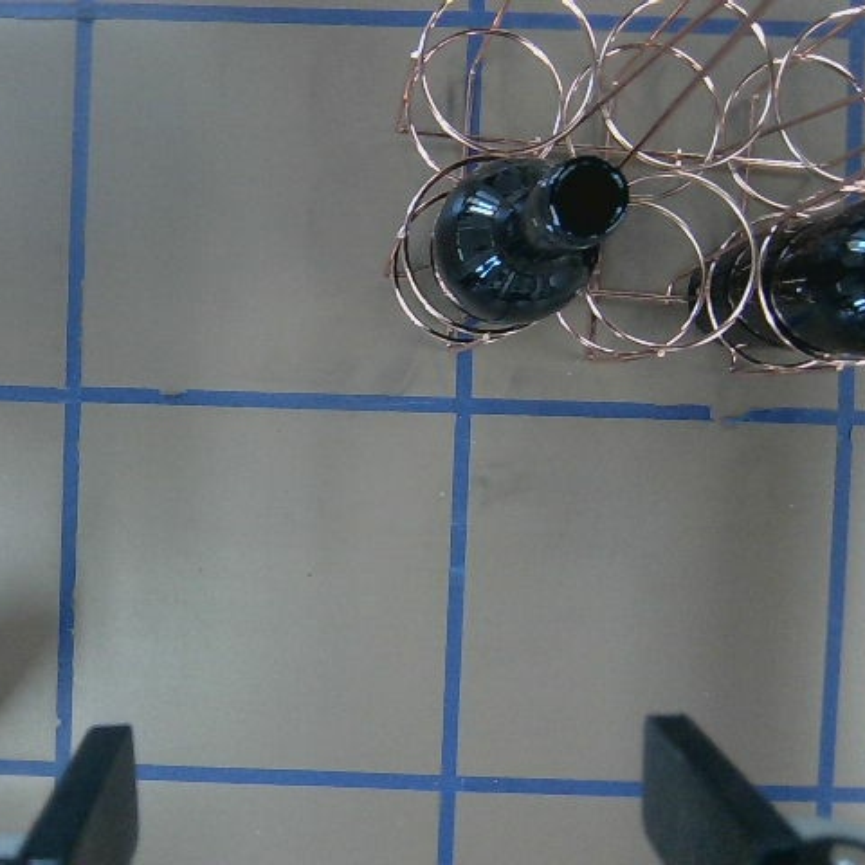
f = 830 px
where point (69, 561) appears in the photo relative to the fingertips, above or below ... Above.
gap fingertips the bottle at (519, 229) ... 20.1 cm.
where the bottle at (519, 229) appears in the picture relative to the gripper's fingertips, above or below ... Above.
